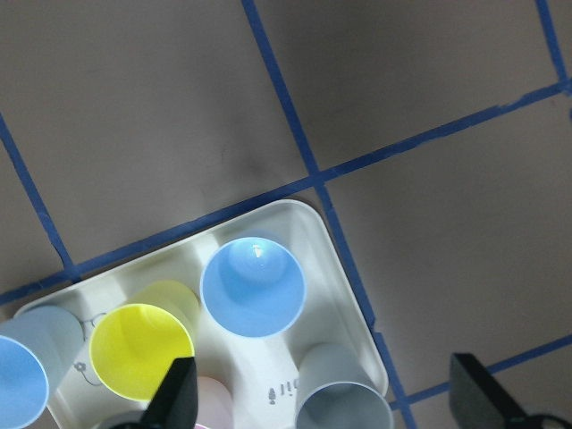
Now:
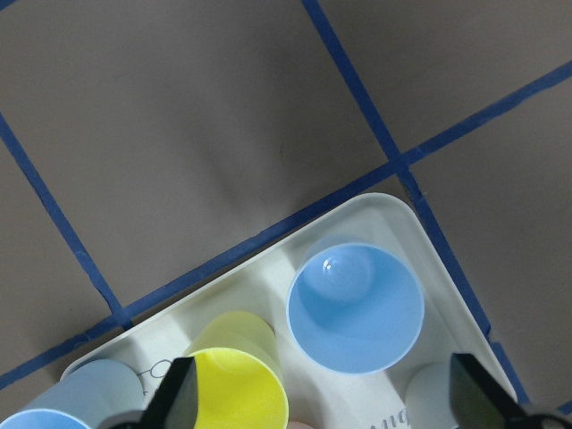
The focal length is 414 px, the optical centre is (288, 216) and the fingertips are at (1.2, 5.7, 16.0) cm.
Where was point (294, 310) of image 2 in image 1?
[210, 283]
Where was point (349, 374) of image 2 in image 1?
[245, 337]
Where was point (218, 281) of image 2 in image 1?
[156, 253]
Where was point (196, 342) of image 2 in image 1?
[129, 300]
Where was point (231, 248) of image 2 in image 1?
[171, 228]
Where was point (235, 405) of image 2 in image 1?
[159, 356]
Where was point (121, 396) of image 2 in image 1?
[65, 337]
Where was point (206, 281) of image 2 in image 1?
[146, 252]
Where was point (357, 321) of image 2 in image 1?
[263, 299]
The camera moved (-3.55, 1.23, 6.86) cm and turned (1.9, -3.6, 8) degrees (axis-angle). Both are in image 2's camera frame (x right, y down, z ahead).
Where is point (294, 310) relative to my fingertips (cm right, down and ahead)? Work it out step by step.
Match in image 1: (210, 283)
Lens distortion: small
Without the rotation = (210, 283) rotated by (-1.9, 3.6, -8) degrees = (247, 305)
Parallax in x = 247 - 294 = -47 px
Pixels from centre = 247 - 288 = -41 px
Depth = (focal length × move right - pixels from centre × move ahead) / parallax = (414 × (-3.55) - (-41) × 6.86) / (-47) = (-1469.7 - (-281.26)) / (-47) = -1188.44 / (-47) = 25.3 cm
Right of the camera = (x - centre x) × depth / focal length = (294 - 288) × 25.3 / 414 = 0.4 cm
Down from the camera = (y - centre y) × depth / focal length = (310 - 216) × 25.3 / 414 = 5.7 cm
Offset = (right, down, depth) - fingertips = (0.4, 5.7, 25.3) - (1.2, 5.7, 16.0) = (-0.8, 0.0, 9.3) cm
Would closing now pinch that exact spot? no
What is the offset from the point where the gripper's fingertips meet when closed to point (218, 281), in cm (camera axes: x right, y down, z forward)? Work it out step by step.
Match in image 1: (156, 253)
Lens distortion: small
Without the rotation = (156, 253) rotated by (-1.9, 3.6, -8) degrees = (191, 282)
Parallax in x = 191 - 218 = -27 px
Pixels from centre = 191 - 288 = -97 px
Depth = (focal length × move right - pixels from centre × move ahead) / parallax = (414 × (-3.55) - (-97) × 6.86) / (-27) = (-1469.7 - (-665.42)) / (-27) = -804.28 / (-27) = 29.8 cm
Right of the camera = (x - centre x) × depth / focal length = (218 - 288) × 29.8 / 414 = -5.0 cm
Down from the camera = (y - centre y) × depth / focal length = (281 - 216) × 29.8 / 414 = 4.7 cm
Offset = (right, down, depth) - fingertips = (-5.0, 4.7, 29.8) - (1.2, 5.7, 16.0) = (-6.2, -1.0, 13.8) cm
Would closing now pinch that exact spot? no
